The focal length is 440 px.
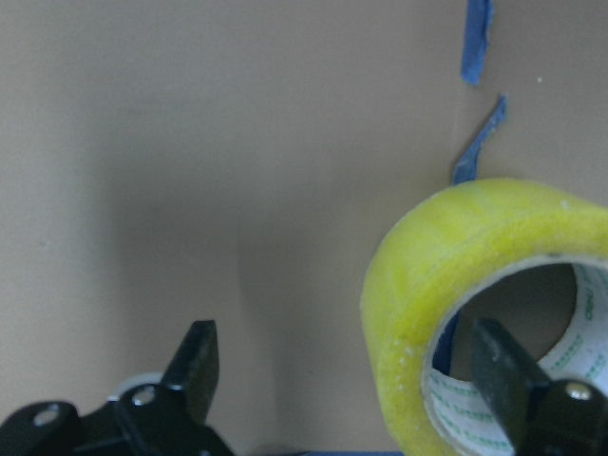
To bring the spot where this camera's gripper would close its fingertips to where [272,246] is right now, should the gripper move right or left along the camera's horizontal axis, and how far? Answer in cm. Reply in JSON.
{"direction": "left", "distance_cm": 2.8}

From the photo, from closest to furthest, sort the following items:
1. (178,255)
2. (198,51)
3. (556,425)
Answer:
(556,425) → (198,51) → (178,255)

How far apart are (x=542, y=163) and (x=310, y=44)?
0.333ft

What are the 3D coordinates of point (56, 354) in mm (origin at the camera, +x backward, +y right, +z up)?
(-202, -117, -59)

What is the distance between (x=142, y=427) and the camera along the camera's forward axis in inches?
3.55

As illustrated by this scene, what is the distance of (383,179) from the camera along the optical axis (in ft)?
0.58

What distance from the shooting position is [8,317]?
197 mm

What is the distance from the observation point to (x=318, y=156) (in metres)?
0.17

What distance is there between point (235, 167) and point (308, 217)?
0.04 metres

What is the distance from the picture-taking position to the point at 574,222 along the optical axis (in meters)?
0.13

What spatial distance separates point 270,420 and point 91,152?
0.472 feet

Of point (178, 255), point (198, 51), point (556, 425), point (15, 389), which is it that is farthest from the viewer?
point (15, 389)

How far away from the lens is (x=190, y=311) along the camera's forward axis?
0.640 feet

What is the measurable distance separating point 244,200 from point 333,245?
0.04 metres

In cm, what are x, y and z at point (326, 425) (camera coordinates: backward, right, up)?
(-21.3, 0.7, -9.5)

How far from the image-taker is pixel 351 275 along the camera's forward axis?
190mm

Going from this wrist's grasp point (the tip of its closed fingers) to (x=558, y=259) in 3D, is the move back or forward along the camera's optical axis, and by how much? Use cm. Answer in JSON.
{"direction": "back", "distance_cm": 2.4}

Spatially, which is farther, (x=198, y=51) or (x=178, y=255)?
(x=178, y=255)

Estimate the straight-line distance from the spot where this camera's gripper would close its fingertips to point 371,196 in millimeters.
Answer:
56

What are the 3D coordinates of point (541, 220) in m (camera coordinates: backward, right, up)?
(-0.133, 0.069, 0.002)

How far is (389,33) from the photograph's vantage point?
16.1cm

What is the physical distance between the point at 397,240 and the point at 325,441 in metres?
0.11

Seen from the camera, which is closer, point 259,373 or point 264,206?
point 264,206

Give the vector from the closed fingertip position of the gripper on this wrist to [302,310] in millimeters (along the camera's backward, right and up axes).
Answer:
(-35, -15, 2)

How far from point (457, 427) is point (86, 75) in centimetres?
19.3

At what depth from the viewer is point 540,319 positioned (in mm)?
196
